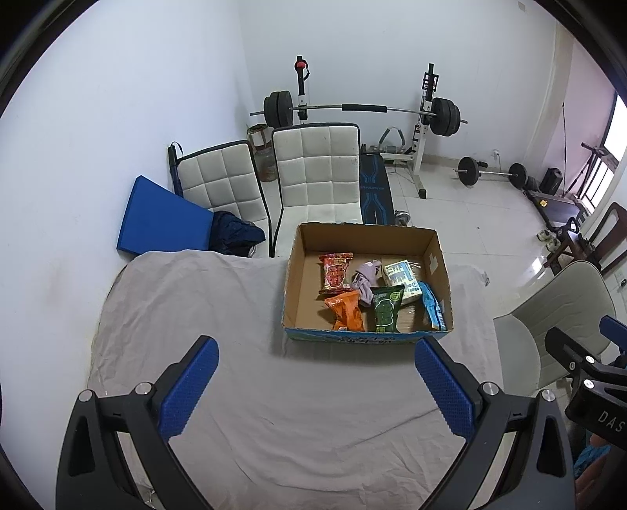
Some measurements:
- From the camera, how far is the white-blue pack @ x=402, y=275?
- approx. 511 mm
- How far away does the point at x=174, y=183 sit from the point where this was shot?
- approx. 894 mm
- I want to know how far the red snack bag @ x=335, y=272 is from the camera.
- approx. 555 mm
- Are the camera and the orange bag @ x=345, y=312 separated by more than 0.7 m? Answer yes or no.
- no
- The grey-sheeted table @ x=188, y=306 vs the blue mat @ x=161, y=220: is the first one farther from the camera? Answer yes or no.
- no
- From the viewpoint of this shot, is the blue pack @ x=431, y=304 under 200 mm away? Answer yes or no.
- no
